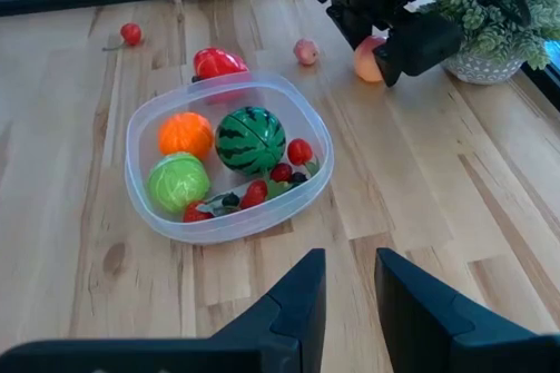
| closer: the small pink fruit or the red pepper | red pepper |
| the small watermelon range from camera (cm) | 30.0 |
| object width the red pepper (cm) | 5.0 |
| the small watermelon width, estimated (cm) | 5.8 |
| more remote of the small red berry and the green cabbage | small red berry |
